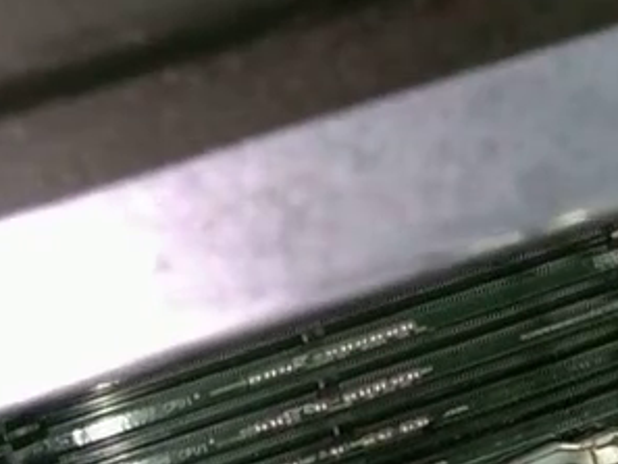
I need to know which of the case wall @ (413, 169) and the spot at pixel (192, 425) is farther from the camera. The spot at pixel (192, 425).
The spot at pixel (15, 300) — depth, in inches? 1.2 in.
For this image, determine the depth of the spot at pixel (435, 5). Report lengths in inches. 1.2 in.
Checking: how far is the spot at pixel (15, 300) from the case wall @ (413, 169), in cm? 1.5 cm.
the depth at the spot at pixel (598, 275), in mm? 171 mm.
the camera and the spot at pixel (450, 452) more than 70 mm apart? Yes.
